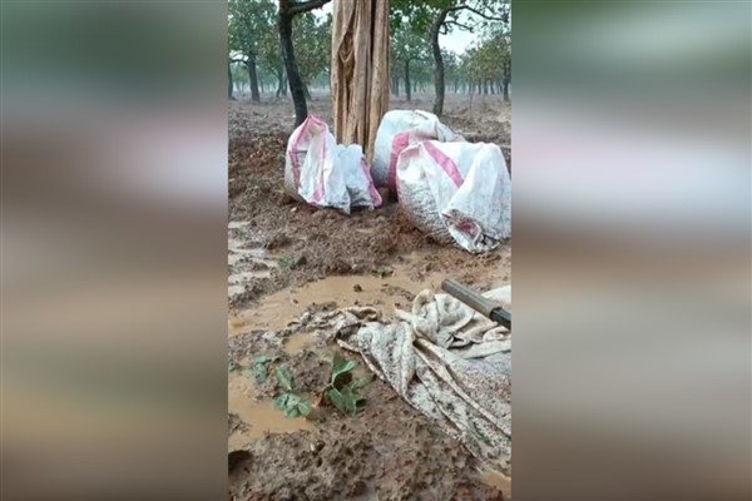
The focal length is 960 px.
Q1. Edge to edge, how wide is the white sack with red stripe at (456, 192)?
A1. 0.65 m

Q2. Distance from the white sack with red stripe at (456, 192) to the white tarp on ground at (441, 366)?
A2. 1.38 m

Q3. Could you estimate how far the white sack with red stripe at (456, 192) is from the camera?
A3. 4.64 m

